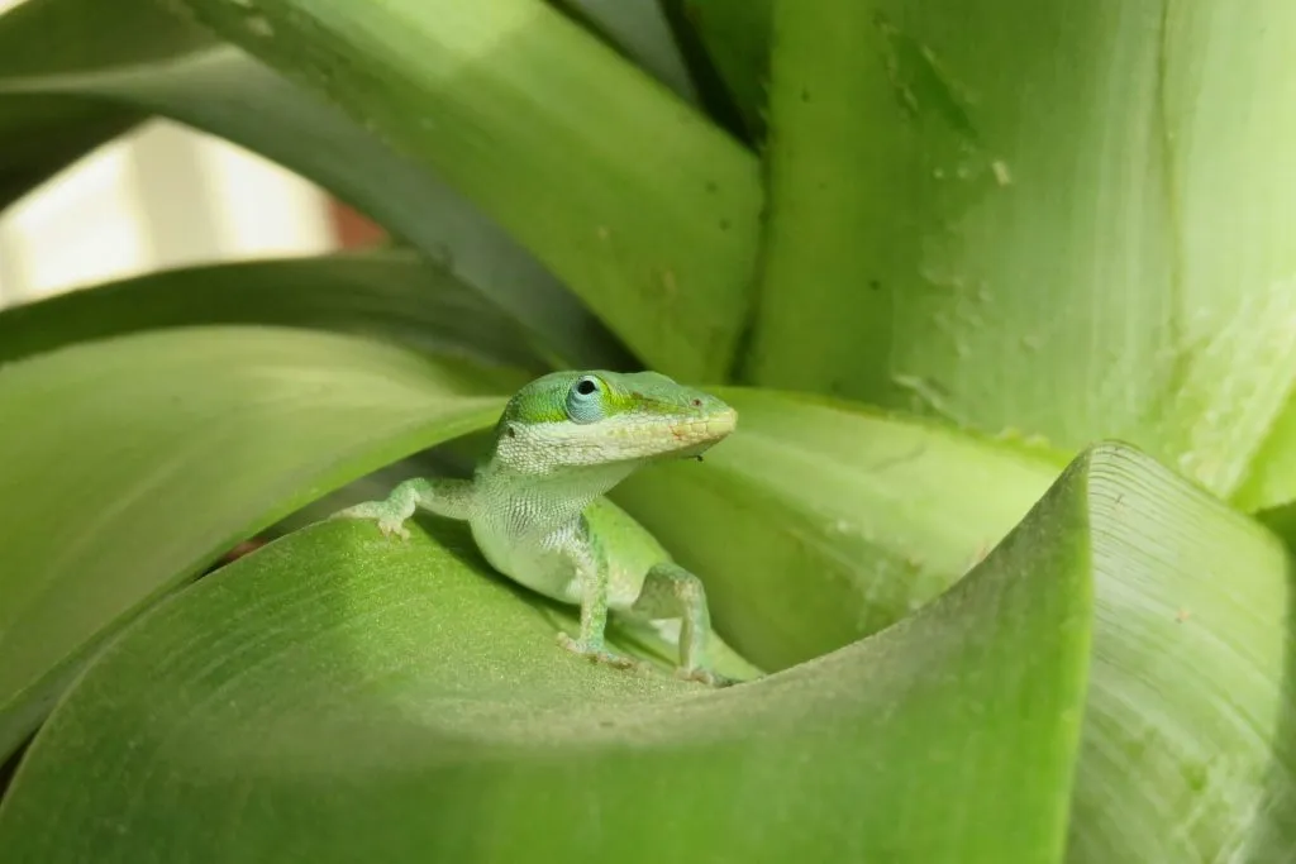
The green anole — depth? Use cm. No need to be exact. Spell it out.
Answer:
thirteen centimetres
